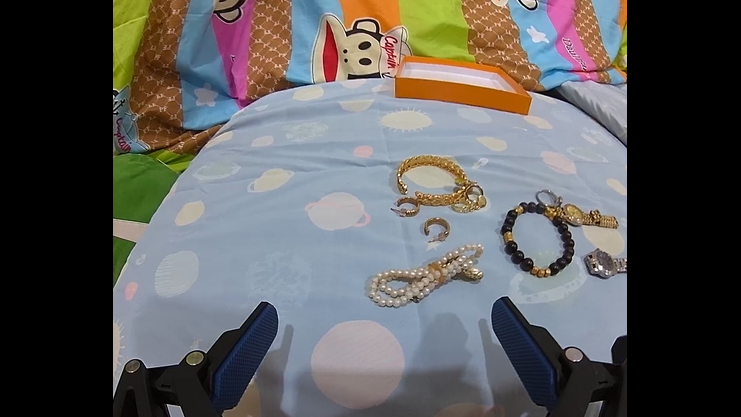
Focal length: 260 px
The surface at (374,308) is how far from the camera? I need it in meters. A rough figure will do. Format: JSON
{"answer_m": 0.14}
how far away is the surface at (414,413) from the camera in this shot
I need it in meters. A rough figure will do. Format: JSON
{"answer_m": 0.09}
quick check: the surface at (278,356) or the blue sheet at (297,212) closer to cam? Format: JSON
{"answer": "surface at (278,356)"}
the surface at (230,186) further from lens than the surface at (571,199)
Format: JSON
{"answer": true}
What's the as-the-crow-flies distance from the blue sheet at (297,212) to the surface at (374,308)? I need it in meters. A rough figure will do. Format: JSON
{"answer_m": 0.10}
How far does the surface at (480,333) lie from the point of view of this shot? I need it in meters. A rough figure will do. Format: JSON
{"answer_m": 0.12}
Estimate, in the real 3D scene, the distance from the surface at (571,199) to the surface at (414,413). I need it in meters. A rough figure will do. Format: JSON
{"answer_m": 0.21}
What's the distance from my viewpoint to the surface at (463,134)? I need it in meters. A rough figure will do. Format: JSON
{"answer_m": 0.27}
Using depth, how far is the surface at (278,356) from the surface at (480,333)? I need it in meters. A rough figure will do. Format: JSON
{"answer_m": 0.11}
